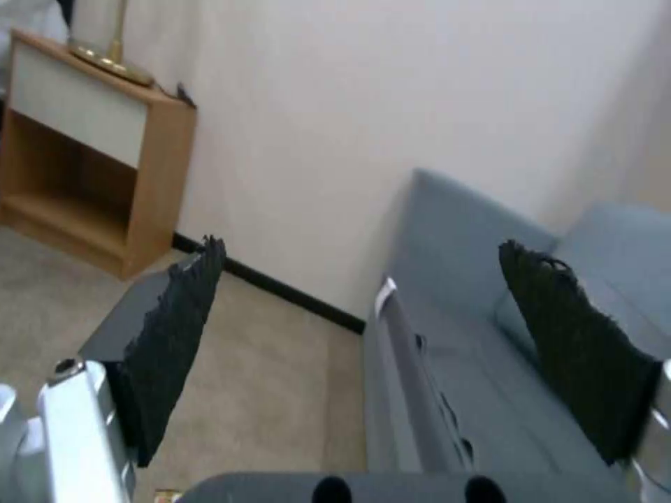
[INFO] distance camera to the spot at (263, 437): 81 cm
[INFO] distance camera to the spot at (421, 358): 68 cm
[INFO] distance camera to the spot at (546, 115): 126 cm
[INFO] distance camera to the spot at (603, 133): 127 cm
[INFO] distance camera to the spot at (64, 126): 97 cm
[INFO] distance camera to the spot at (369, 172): 132 cm
